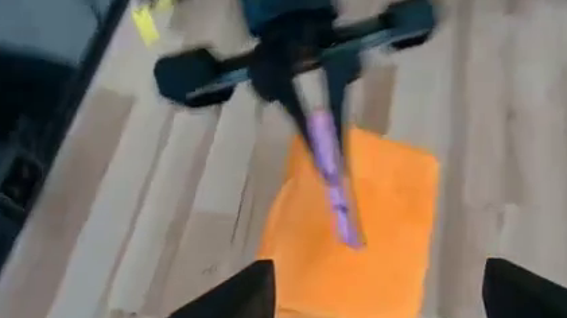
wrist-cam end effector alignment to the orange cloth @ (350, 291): 4 millimetres left, 157 millimetres down
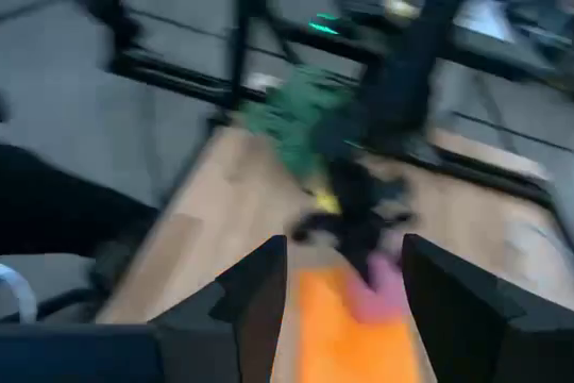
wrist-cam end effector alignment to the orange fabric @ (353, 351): 37 millimetres right, 278 millimetres down
